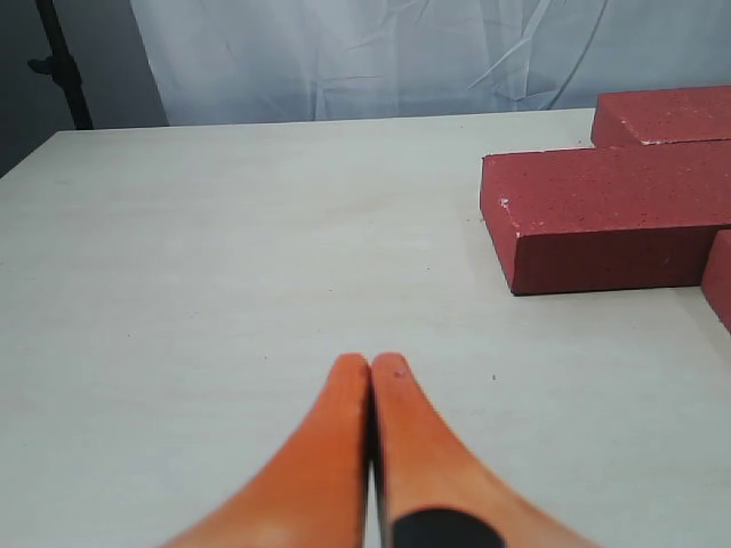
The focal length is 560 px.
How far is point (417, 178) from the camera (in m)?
0.54
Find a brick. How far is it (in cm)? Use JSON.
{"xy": [617, 217], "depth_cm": 36.8}
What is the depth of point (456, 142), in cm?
60.0
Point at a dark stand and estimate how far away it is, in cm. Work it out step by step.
Position in the image: (62, 62)
Edge pixels: (40, 74), (74, 61)
Size in the image = √((74 - 40)² + (74 - 61)²) = 36 px
True size ≈ 4.4 cm
Depth = focal length · true size / size in the image = 560 · 4.4 / 36 = 68.4 cm
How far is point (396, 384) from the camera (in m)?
0.10
